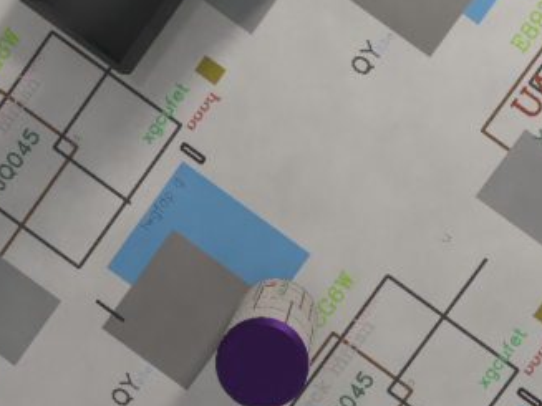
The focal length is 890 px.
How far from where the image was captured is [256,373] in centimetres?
63.6

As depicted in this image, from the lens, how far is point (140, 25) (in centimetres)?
72.6

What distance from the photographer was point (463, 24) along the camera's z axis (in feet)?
2.304

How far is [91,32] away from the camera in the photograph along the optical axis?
2.397ft

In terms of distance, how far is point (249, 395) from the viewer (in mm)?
638

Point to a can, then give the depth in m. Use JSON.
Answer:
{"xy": [267, 345], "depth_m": 0.632}

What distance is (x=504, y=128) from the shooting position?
0.712 m
